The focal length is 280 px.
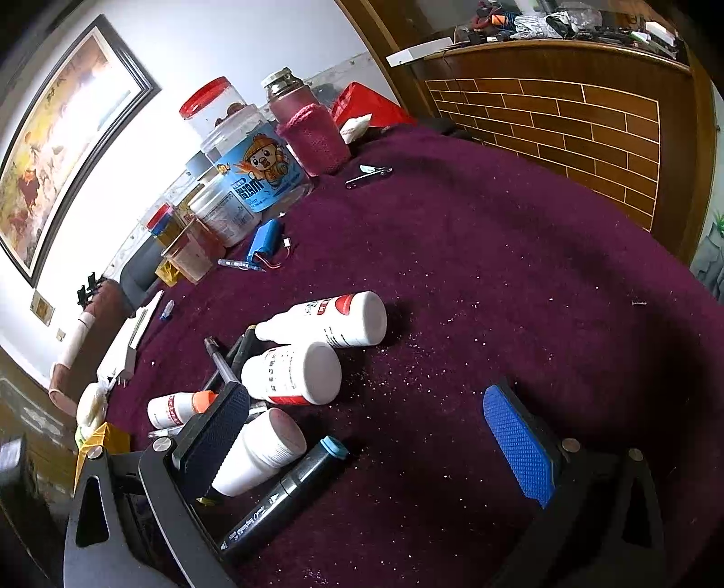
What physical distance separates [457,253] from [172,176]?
1769mm

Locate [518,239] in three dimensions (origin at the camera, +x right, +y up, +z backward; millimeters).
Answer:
(96, 41, -150)

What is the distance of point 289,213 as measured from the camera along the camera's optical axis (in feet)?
1.160

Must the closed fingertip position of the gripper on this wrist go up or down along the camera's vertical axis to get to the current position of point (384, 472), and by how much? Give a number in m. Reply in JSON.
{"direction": "down", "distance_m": 0.040}

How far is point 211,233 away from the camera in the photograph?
375 millimetres

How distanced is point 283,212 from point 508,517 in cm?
39.2

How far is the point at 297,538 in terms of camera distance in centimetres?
10.2

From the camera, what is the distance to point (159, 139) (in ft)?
3.516

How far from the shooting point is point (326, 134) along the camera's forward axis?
339 millimetres

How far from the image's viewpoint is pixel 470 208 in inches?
7.43

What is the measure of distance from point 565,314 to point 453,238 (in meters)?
0.095

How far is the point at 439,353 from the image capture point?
137 millimetres

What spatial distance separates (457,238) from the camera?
0.586 feet

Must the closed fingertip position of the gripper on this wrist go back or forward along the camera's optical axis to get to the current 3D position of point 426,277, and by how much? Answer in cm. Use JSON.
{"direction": "forward", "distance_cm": 4.3}

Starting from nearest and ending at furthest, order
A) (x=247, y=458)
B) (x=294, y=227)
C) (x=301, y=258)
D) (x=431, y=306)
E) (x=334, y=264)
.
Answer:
(x=247, y=458), (x=431, y=306), (x=334, y=264), (x=301, y=258), (x=294, y=227)

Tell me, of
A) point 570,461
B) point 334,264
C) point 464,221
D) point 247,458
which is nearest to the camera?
point 570,461

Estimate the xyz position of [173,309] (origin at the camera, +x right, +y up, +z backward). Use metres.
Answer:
(-0.322, -0.006, -0.392)

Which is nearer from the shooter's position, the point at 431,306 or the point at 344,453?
the point at 344,453

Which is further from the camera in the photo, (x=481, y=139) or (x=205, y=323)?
(x=481, y=139)

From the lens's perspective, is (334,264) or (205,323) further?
(205,323)

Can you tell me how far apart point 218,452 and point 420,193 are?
24.1 centimetres

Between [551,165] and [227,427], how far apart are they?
921 mm

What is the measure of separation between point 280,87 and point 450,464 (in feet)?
1.445

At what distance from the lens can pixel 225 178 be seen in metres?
0.318

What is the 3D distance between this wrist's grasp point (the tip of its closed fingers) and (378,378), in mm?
17

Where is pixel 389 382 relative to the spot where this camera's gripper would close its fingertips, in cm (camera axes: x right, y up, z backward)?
(1.2, -0.3, -1.1)

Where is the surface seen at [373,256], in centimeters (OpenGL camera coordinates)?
(0.7, 3.8, -21.1)
